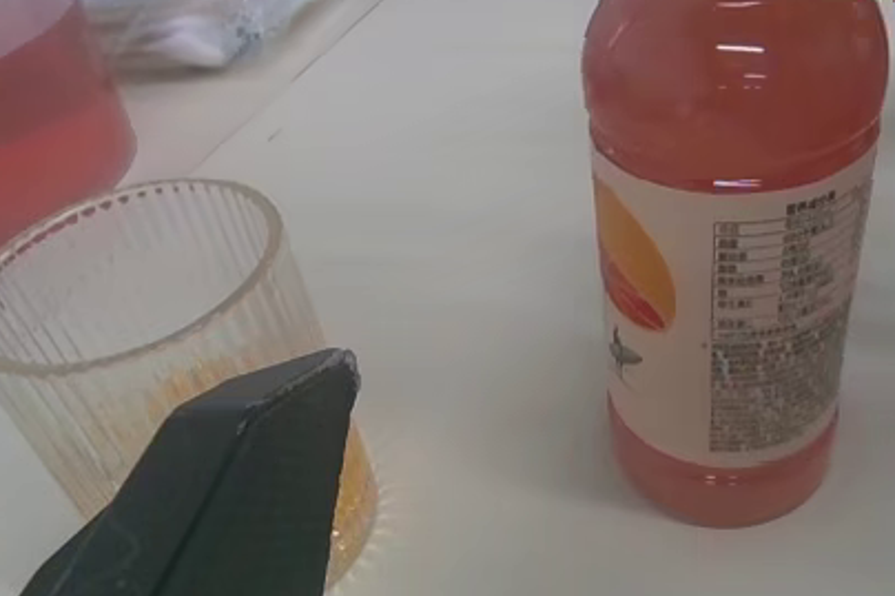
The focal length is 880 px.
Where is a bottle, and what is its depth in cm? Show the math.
Pixel: (738, 47)
Edge pixels: (594, 140), (876, 140)
Span in the image = 876 - 594 = 282 px
Real span: about 5.7 cm
Depth = focal length * real span / span in the image = 880 * 5.7 / 282 = 17.8 cm
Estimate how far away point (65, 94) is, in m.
0.365
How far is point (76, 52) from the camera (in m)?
0.372
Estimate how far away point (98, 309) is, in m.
0.207
